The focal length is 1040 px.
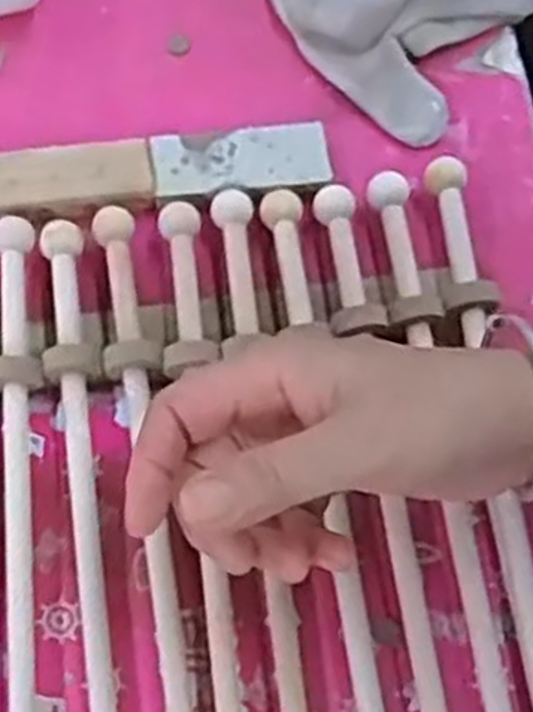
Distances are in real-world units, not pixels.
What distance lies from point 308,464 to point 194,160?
194mm

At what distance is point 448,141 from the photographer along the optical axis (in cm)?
50.4

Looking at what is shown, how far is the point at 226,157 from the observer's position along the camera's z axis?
48.4 centimetres

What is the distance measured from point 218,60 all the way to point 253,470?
0.26 metres

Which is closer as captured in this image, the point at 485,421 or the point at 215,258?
the point at 485,421

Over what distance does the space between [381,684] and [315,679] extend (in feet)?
0.09

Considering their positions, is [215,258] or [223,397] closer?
[223,397]

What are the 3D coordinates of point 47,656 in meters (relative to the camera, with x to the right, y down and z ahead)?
(-0.090, 0.124, 0.418)

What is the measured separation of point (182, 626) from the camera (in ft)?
1.39

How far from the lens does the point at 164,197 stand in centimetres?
47.6

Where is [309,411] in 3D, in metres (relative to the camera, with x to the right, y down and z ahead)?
(0.015, 0.019, 0.357)

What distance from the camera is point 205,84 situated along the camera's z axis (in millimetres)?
522

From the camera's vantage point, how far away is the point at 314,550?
14.49 inches

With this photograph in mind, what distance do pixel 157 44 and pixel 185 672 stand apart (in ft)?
1.00

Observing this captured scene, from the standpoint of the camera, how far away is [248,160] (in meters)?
0.48

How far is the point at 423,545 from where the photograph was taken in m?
0.44

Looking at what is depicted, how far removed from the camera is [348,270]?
1.554ft

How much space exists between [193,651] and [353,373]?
0.15m

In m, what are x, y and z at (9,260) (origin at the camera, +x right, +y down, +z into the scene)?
(-0.114, -0.042, 0.456)

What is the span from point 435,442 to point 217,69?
0.26 m
